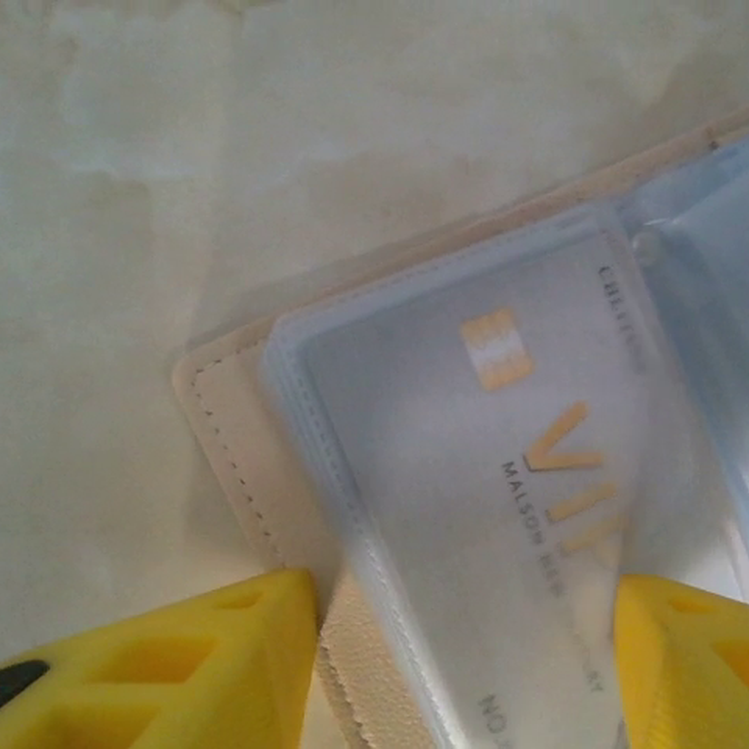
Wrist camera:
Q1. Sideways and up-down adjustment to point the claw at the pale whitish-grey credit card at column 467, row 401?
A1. right 0.0 inches and up 1.1 inches

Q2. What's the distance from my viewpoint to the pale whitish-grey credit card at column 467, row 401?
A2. 3.7 inches

